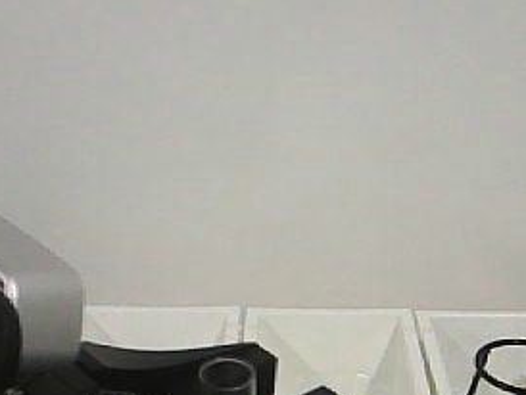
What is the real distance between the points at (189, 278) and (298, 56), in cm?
24.5
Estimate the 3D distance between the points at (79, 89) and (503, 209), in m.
0.409
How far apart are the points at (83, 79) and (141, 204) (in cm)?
12.7
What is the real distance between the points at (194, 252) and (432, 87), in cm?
27.6
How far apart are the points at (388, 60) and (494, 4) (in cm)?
10.2
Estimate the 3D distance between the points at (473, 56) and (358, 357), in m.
0.293
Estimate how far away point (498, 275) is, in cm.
92.4
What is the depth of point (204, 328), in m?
0.877
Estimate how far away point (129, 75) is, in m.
0.847
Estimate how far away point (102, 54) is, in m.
0.838
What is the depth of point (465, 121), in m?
0.864
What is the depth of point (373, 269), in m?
0.926
